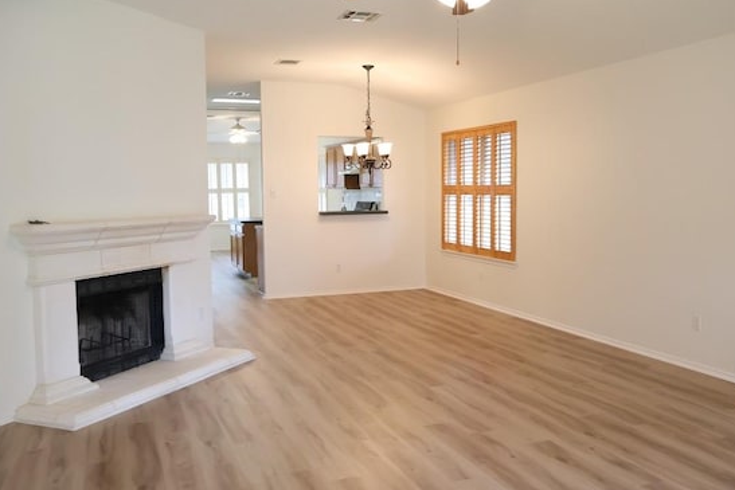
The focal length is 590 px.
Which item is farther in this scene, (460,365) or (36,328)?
(460,365)

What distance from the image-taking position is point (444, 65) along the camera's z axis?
610cm

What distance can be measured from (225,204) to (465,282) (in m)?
8.18

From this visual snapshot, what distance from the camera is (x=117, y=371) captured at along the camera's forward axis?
450 centimetres

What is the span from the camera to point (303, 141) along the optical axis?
7897mm

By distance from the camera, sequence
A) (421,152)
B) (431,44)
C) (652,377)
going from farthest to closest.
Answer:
1. (421,152)
2. (431,44)
3. (652,377)

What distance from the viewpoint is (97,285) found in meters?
4.37

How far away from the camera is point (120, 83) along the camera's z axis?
4.45 m

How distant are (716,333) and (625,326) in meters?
0.89

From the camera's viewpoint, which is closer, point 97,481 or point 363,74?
point 97,481

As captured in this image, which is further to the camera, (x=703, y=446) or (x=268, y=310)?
(x=268, y=310)

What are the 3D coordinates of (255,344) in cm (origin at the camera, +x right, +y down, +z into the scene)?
(-104, 93, 563)

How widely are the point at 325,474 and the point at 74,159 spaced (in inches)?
108

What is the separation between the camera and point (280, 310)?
7.16 meters

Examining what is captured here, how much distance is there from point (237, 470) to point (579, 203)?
13.6 ft

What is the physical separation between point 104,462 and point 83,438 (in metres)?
0.41

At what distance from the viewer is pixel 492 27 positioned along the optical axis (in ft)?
15.5

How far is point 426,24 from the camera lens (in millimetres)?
4832

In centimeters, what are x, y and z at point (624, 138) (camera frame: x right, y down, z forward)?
(229, -95, 519)

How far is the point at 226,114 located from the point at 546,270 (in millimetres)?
6150

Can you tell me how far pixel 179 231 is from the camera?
4825mm

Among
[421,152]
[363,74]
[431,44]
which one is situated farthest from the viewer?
[421,152]

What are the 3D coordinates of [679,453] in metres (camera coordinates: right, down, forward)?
(1.69, 1.13, 3.16)
